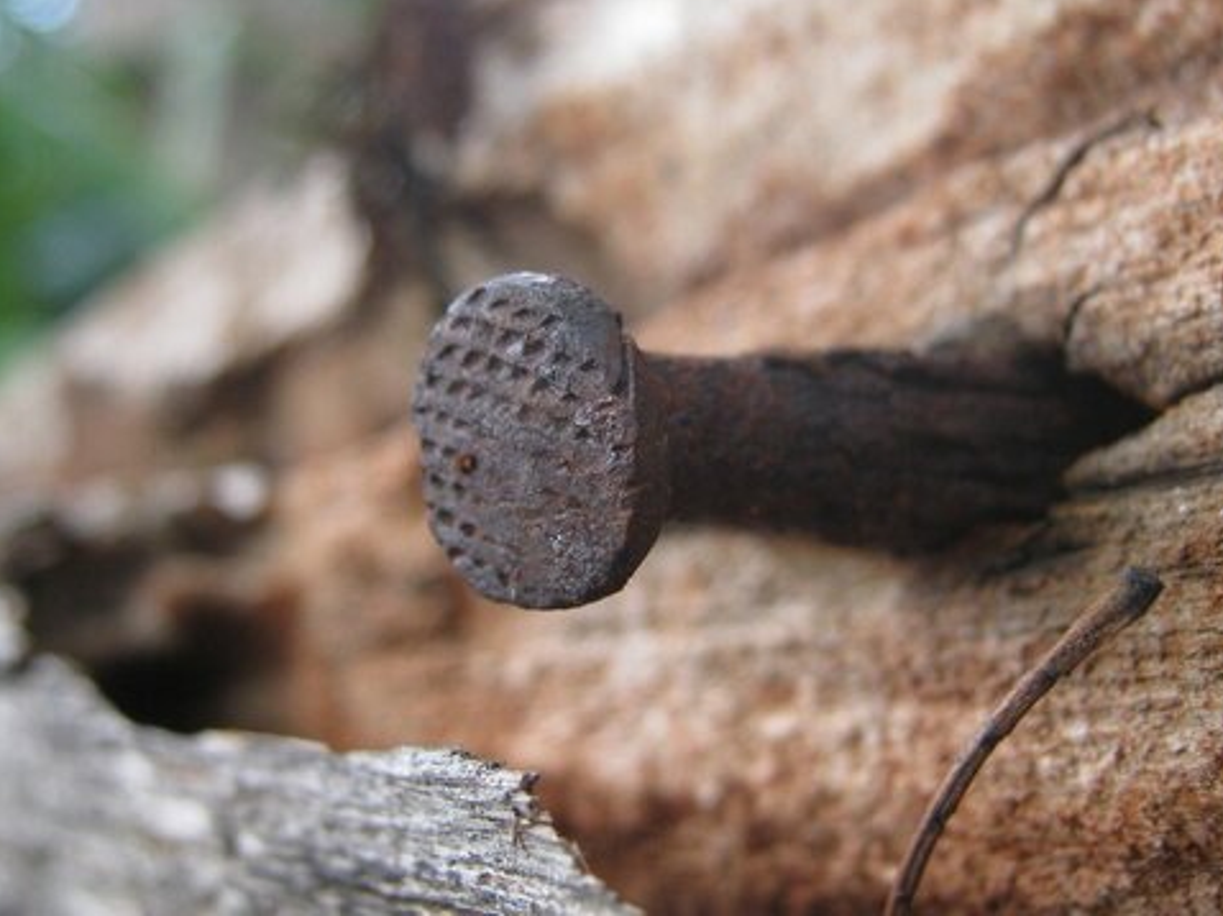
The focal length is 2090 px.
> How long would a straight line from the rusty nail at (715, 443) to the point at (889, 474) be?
Roughly 0.6 cm.
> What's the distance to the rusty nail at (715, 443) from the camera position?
Estimated at 5.8 cm.
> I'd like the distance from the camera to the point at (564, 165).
It's roughly 8.2 cm from the lens.
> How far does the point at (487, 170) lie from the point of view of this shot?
Maybe 8.5 cm.
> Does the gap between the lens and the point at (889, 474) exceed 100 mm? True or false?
False
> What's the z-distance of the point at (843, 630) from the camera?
6.6 cm or so.
